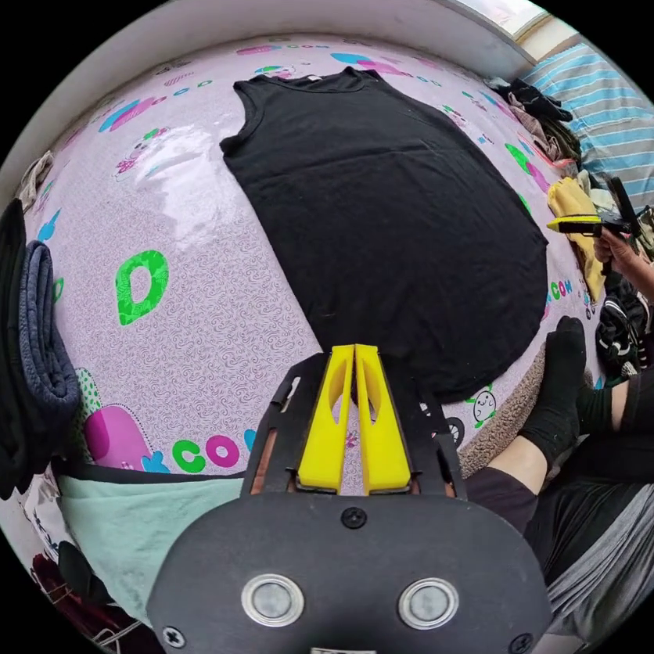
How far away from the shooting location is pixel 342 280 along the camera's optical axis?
0.735 ft

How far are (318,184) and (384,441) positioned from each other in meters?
0.273

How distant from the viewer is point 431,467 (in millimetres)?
56

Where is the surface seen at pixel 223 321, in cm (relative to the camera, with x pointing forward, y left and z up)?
(20.5, 10.2, 0.7)

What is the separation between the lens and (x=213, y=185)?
0.227m

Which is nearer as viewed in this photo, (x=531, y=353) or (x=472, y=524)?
(x=472, y=524)

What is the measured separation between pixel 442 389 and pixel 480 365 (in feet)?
0.225

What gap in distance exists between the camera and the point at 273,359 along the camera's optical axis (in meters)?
0.208

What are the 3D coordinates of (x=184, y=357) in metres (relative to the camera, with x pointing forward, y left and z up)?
(0.195, 0.145, -0.028)

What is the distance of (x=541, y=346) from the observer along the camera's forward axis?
0.846ft

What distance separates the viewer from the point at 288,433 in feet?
0.236

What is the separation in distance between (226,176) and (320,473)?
0.320 meters

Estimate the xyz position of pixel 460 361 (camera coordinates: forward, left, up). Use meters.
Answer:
(0.229, -0.159, -0.038)

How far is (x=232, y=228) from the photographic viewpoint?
0.727 ft

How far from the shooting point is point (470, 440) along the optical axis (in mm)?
222

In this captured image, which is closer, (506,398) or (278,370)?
(278,370)

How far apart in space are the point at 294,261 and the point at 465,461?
295 mm

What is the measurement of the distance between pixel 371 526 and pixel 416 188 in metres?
0.344

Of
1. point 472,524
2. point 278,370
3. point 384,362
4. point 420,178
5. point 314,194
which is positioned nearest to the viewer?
point 472,524

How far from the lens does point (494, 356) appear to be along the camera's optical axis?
0.782 ft

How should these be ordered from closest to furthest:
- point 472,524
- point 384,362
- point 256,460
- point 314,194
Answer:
point 472,524 → point 256,460 → point 384,362 → point 314,194

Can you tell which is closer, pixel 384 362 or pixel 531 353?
pixel 384 362

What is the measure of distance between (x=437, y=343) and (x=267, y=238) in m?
0.221
